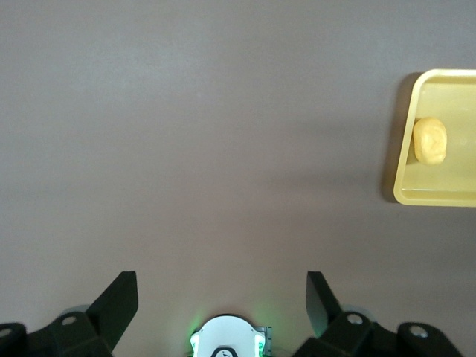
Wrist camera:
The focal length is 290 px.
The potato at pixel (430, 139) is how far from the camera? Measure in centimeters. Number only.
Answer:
54.1
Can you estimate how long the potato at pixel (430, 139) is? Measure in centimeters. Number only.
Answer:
9.0
